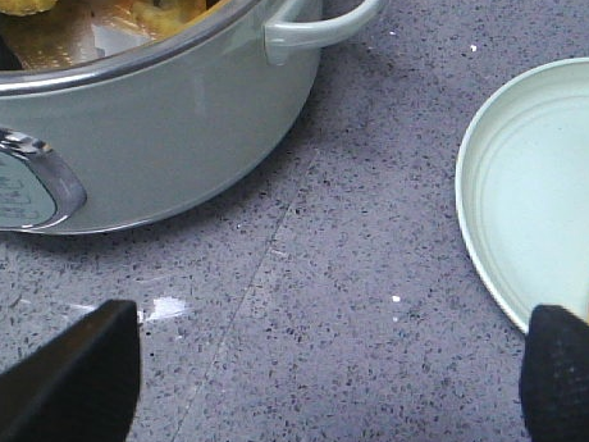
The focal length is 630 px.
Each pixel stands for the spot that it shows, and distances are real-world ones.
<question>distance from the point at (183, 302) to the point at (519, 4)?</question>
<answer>11.7 inches</answer>
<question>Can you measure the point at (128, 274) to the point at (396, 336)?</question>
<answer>5.5 inches</answer>
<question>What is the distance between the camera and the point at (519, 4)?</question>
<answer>16.7 inches</answer>
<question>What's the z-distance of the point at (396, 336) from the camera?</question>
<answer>12.7 inches</answer>
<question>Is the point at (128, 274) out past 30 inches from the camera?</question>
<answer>no</answer>
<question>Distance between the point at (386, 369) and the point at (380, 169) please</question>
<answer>4.5 inches</answer>
